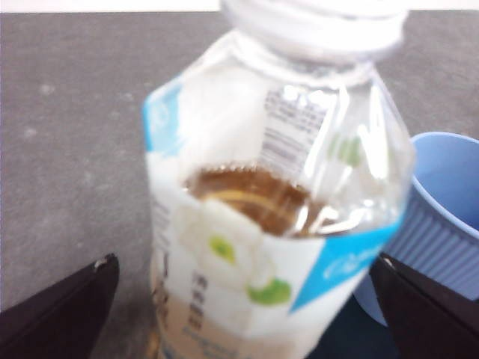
- If the next step is backing off from the blue cup at (x=436, y=239), which way, right or left in the camera image, should the gripper head?
= left
- Does a push to the left in the image carry the bottle at (x=268, y=280) away from or toward the blue cup at (x=436, y=239)?
= away from
- If a photographer sorted just the bottle at (x=268, y=280) and the blue cup at (x=436, y=239) into near and far layers, would the blue cup at (x=436, y=239) go in the background or the foreground?
= the background
